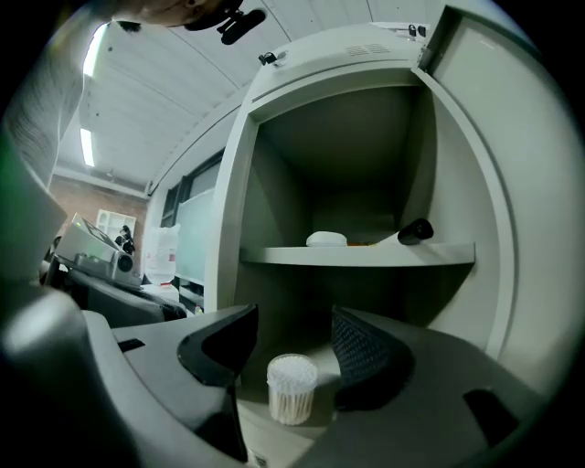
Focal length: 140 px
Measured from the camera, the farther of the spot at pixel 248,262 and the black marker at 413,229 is the spot at pixel 248,262.
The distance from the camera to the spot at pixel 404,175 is 27.1 centimeters.
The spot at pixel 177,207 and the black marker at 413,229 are 311.6 centimeters apart.
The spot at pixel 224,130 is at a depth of 143.1 centimeters.
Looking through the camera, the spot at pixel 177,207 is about 214.3 centimeters away.
